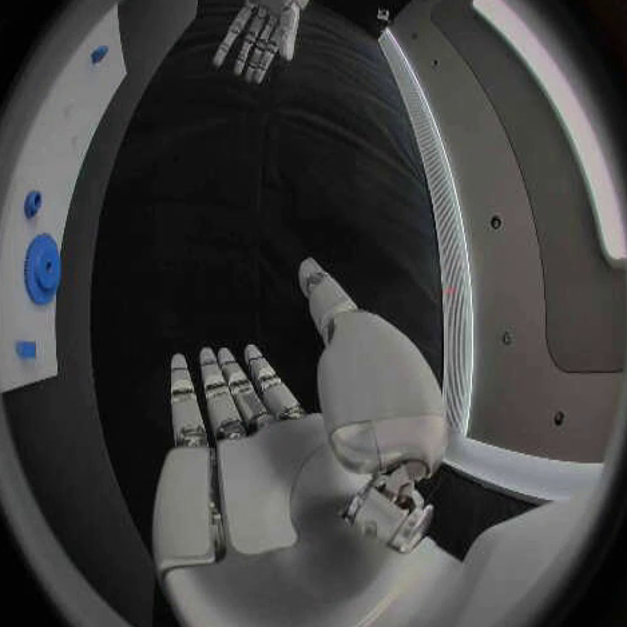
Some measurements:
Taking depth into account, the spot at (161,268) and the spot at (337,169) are 77.3 cm apart.
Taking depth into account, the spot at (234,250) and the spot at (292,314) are 26.2 cm apart.
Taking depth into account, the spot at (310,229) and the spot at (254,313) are 32.6 cm apart.
